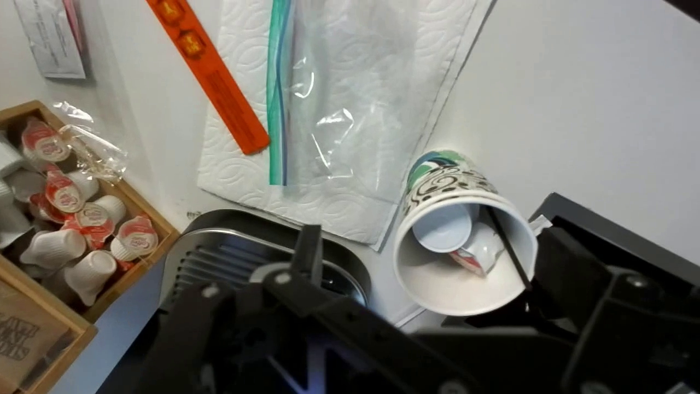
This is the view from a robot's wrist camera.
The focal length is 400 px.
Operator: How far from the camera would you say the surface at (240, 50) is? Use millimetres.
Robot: Maybe 316 millimetres.
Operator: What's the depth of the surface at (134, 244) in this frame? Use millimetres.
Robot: Estimated at 361 millimetres.
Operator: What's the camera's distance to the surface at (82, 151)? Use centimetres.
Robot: 35.6 centimetres.
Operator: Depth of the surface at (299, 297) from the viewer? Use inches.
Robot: It's about 4.2 inches away.
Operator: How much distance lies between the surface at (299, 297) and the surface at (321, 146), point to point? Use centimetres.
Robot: Approximately 24.8 centimetres.
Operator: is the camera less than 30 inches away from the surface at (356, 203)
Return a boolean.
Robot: true
